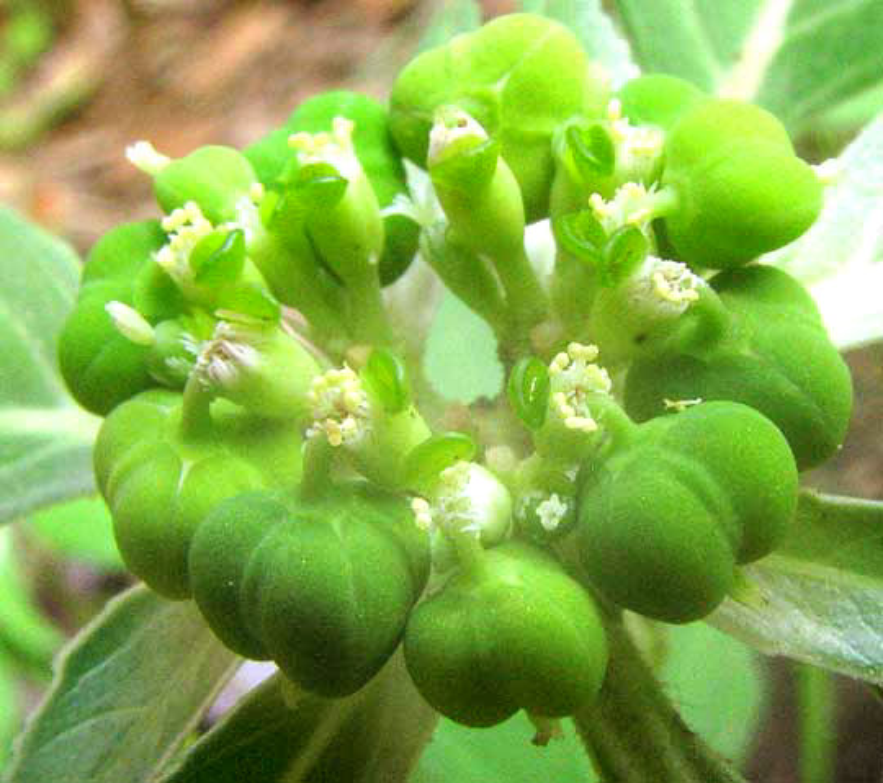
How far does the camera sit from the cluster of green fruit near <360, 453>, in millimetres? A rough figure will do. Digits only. 44
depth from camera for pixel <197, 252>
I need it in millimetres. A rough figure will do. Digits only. 46
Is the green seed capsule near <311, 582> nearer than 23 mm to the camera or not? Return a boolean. false
